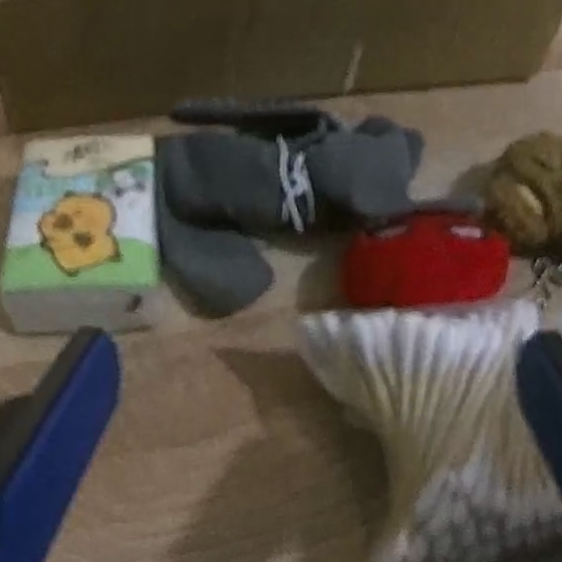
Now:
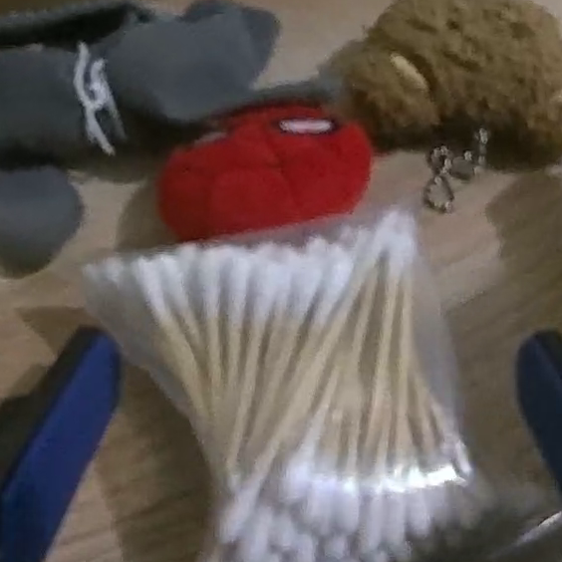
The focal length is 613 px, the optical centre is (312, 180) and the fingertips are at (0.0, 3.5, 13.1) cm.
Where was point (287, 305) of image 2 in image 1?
[460, 360]
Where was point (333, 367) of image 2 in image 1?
[487, 407]
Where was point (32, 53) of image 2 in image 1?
[227, 134]
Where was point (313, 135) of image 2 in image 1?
[471, 239]
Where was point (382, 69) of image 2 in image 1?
[510, 194]
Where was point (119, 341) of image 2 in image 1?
[322, 377]
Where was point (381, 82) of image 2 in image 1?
[509, 204]
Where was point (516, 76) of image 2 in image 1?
out of view
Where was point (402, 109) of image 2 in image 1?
[522, 227]
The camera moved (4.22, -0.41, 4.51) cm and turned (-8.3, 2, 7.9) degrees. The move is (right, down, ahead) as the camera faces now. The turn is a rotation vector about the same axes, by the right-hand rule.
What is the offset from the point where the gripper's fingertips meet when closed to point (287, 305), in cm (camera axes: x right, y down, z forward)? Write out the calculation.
Same point in image 1: (460, 360)
Lens distortion: significant, but it mostly cancels in the depth
Corrected for the turn = (460, 360) rotated by (8.3, -2, -7.9) degrees = (450, 247)
Disparity in x = 450 - 287 = 163 px
Pixels from centre = 450 - 312 = 138 px
Depth = (focal length · move right - pixels from centre · move ahead) / disparity = (613 · 4.22 - 138 · 4.51) / 163 = (2586.86 - 622.38) / 163 = 1964.48 / 163 = 12.1 cm
Right of the camera = (x - centre x) · depth / focal length = (287 - 312) · 12.1 / 613 = -0.5 cm
Down from the camera = (y - centre y) · depth / focal length = (305 - 180) · 12.1 / 613 = 2.5 cm
From the fingertips = (right, down, depth) - fingertips = (-0.5, 2.5, 12.1) - (0.0, 3.5, 13.1) = (-0.5, -1.0, -1.0) cm
Between the fingers? maybe
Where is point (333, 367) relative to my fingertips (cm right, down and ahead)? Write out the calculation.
Same point in image 1: (487, 407)
Lens distortion: too large to triangulate
Depth by eye ≈ 10.8 cm
Right of the camera = (x - centre x) · depth / focal length = (333 - 312) · 10.8 / 613 = 0.4 cm
Down from the camera = (y - centre y) · depth / focal length = (367 - 180) · 10.8 / 613 = 3.3 cm
From the fingertips = (right, down, depth) - fingertips = (0.4, 3.3, 10.8) - (0.0, 3.5, 13.1) = (0.4, -0.2, -2.3) cm
Between the fingers? yes
